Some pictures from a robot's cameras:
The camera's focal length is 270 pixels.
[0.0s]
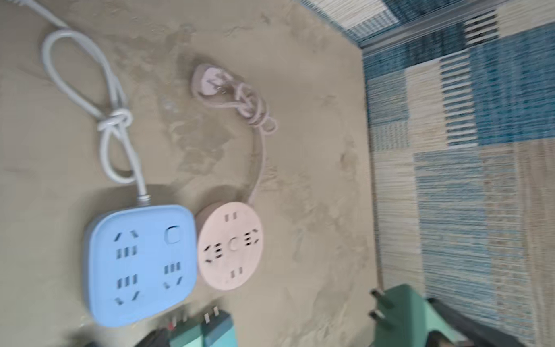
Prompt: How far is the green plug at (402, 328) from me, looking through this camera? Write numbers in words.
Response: six inches

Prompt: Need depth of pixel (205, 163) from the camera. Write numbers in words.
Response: fourteen inches

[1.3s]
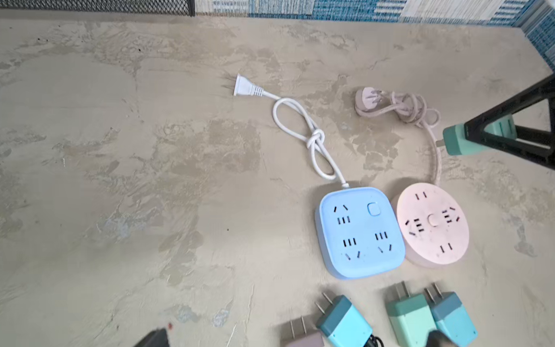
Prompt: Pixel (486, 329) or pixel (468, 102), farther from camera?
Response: pixel (468, 102)

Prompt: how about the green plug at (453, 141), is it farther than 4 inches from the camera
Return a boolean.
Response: true

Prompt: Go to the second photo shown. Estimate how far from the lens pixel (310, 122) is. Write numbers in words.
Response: sixteen inches

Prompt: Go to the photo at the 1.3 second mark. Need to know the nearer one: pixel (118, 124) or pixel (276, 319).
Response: pixel (276, 319)

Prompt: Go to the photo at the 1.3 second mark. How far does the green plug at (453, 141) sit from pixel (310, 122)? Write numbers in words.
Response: eight inches

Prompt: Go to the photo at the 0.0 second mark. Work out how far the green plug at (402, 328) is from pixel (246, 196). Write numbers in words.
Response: eleven inches

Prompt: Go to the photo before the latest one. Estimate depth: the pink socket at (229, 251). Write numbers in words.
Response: fourteen inches

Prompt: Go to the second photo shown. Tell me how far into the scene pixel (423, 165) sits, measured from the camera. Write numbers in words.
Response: sixteen inches

